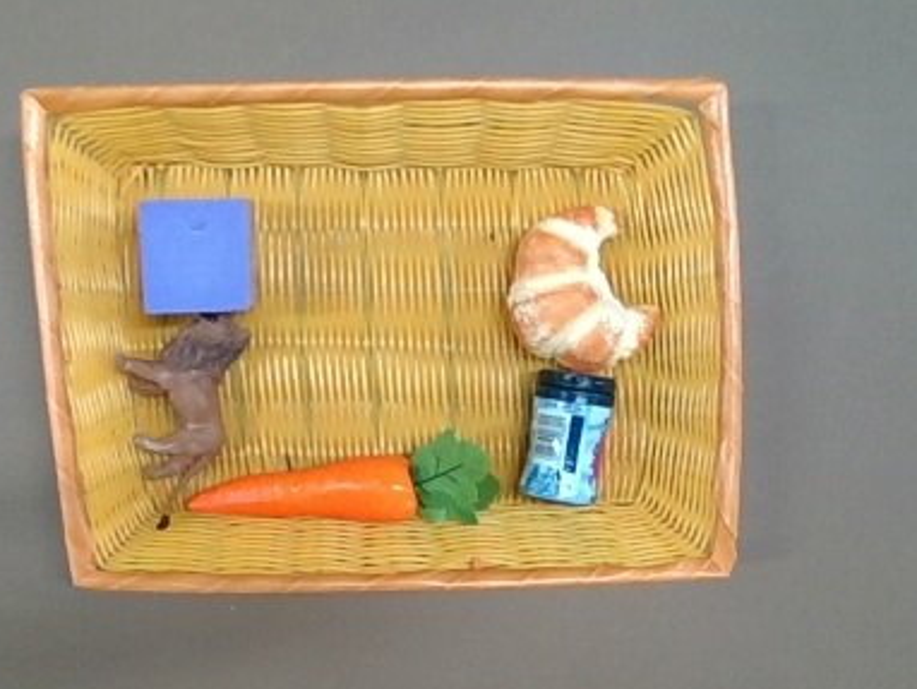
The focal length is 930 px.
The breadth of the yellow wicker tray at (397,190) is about 39.4 cm.
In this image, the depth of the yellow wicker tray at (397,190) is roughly 57.4 cm.
